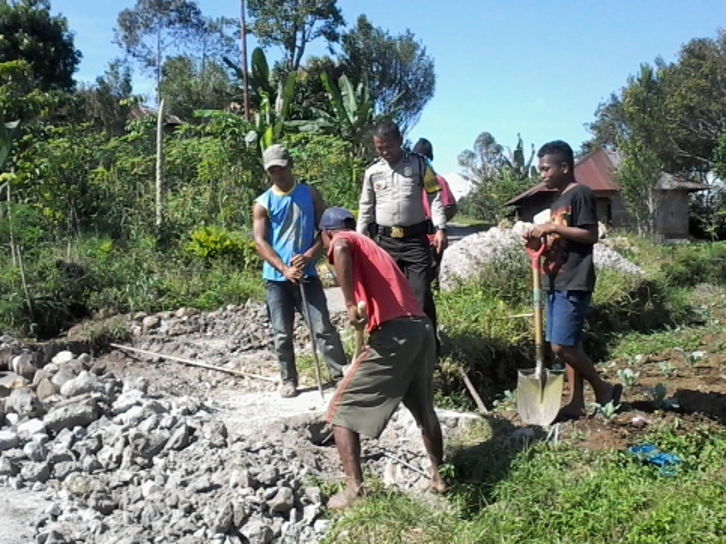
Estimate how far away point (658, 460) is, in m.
4.965
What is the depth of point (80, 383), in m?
5.902
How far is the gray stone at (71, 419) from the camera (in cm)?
546.9
